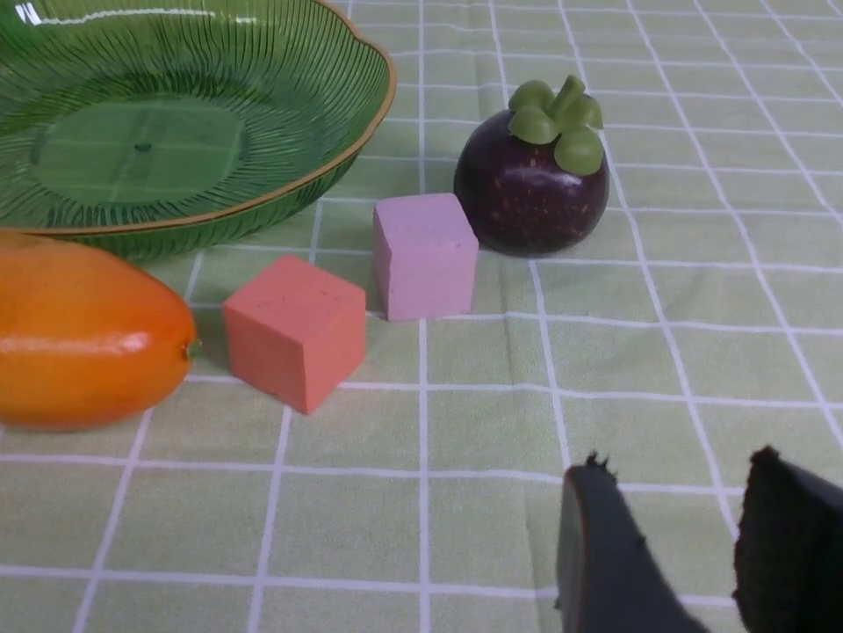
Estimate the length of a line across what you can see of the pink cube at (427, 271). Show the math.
Real span ≈ 4.8 cm
Edges: (421, 195), (431, 318)
Span in the image = √((431 - 421)² + (318 - 195)²) = 123 px
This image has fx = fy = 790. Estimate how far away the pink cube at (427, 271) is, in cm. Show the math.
Depth = focal length · real span / span in the image = 790 · 4.8 / 123 = 30.8 cm
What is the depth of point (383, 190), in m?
0.381
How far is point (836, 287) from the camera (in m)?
0.329
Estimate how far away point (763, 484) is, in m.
0.107
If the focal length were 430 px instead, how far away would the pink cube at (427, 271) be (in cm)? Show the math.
Depth = focal length · real span / span in the image = 430 · 4.8 / 123 = 16.8 cm
